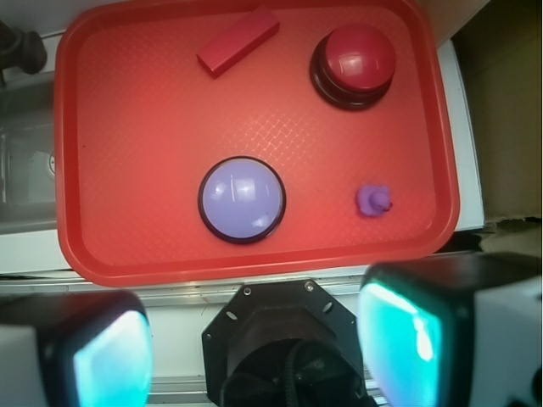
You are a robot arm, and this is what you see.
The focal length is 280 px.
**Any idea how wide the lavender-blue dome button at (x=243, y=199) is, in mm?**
81 millimetres.

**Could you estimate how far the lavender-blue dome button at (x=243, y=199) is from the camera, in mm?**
263 millimetres.

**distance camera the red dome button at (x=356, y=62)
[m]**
0.267 metres.

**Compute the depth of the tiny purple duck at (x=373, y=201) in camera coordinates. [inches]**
11.2 inches.

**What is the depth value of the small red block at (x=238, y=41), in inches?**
11.4 inches.

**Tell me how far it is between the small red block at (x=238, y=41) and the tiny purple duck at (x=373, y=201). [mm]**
220 millimetres.

